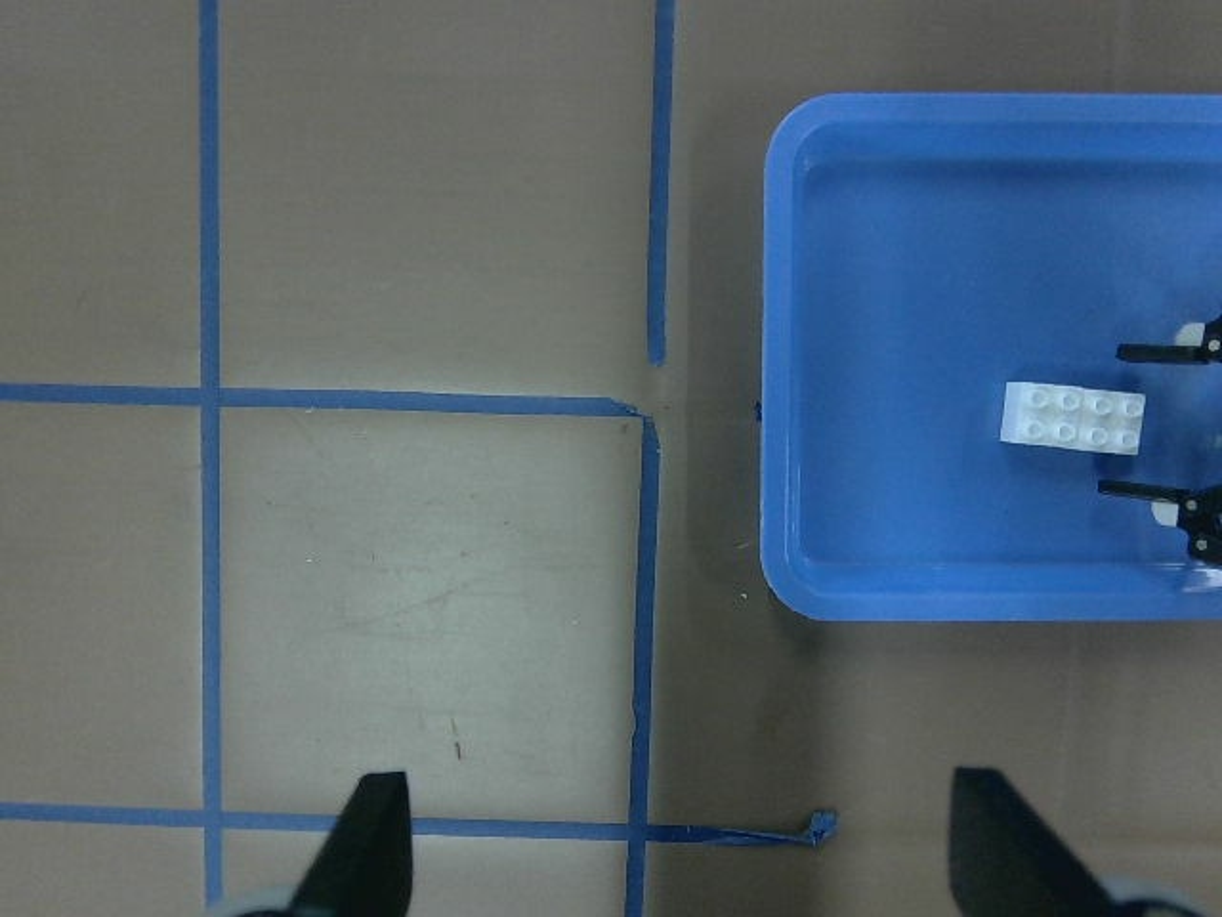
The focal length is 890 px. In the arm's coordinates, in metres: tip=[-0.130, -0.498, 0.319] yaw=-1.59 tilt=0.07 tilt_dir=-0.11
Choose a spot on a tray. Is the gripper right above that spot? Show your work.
Tray: at (965, 247)
Spot straight below the gripper: (640, 542)
Offset right in the picture: about 0.177 m
Offset up in the picture: about 0.156 m
Picture right, in the arm's axes = (cos(yaw), sin(yaw)) = (cos(-1.59), sin(-1.59)) = (-0.019, -1.000)
Picture up, in the arm's axes = (-sin(yaw), cos(yaw)) = (1.000, -0.019)
Move = offset right * picture right + offset up * picture up = 0.177 * (-0.019, -1.000) + 0.156 * (1.000, -0.019) = (0.153, -0.180) m
Goal = tip + move = (-0.130, -0.498) + (0.153, -0.180) = (0.023, -0.678) m
Length of the move = sqrt(0.153^2 + (-0.180)^2) = 0.236 m
Lined up (within 0.02 m)? 0.236 >= 0.02, so no
